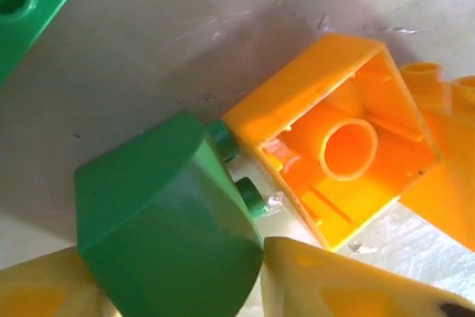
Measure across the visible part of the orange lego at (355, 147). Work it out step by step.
Real size ≈ 3.6 cm
Edge pixels: (288, 65), (396, 198)
Size in pixels = sqrt((396 - 288)^2 + (198 - 65)^2) = 171 px
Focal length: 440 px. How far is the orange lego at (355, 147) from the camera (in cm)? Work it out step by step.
Depth = focal length * real size / size in pixels = 440 * 3.6 / 171 = 9.3 cm
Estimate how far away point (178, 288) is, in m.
0.074
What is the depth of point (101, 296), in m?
0.073
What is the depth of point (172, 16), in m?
0.093
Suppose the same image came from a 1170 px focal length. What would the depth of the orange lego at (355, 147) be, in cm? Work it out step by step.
Depth = focal length * real size / size in pixels = 1170 * 3.6 / 171 = 24.6 cm
